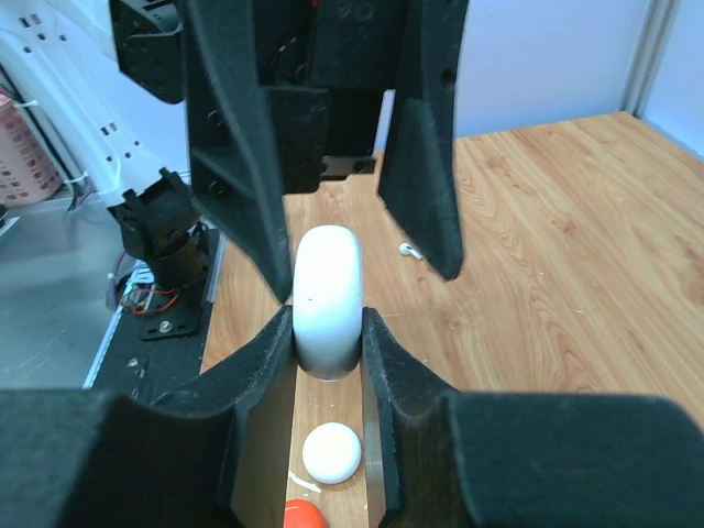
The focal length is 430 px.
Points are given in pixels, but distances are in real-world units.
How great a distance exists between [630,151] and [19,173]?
102.1cm

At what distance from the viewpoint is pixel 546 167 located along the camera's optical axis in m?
0.662

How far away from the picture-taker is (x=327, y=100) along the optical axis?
0.592 feet

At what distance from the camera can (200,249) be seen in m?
0.597

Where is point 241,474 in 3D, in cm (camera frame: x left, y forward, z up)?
(1.6, 6.5, -3.2)

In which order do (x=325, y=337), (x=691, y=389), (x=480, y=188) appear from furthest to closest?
(x=480, y=188) > (x=691, y=389) > (x=325, y=337)

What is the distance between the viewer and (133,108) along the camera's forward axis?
0.720m

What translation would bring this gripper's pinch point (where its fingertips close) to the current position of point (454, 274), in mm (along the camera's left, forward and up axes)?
(-46, 13, 15)

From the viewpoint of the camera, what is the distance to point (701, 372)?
38.3 cm

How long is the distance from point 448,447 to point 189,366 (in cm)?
47.4

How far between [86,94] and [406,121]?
1.228 feet

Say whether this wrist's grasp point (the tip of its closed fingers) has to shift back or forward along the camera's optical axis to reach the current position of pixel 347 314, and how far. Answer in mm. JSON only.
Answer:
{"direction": "back", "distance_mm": 31}

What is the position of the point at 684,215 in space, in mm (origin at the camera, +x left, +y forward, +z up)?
(-429, 541, 59)

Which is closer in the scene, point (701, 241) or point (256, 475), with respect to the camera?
point (256, 475)

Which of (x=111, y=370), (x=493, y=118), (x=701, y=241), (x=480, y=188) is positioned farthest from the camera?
(x=493, y=118)

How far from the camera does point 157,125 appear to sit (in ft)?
2.438

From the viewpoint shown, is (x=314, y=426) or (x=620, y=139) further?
(x=620, y=139)

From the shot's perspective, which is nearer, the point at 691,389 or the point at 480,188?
the point at 691,389

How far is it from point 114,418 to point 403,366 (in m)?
0.065

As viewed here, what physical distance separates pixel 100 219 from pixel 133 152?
33.6cm

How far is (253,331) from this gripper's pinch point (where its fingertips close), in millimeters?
362

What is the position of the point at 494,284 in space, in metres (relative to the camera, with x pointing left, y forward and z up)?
(-0.169, 0.495, -0.027)

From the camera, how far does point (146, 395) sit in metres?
0.440

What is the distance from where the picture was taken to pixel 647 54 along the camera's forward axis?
2.343 feet

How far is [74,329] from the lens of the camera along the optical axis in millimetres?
525

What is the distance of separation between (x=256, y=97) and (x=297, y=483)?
0.324 meters

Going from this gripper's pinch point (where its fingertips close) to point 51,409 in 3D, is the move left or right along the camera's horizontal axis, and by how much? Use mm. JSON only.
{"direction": "left", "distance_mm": 17}
